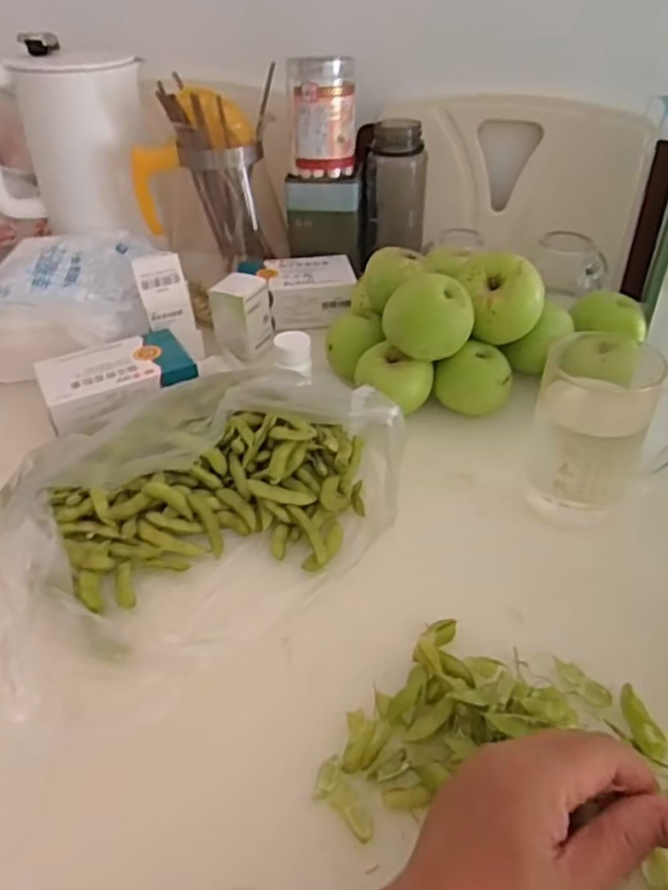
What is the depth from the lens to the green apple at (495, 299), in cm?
58.3
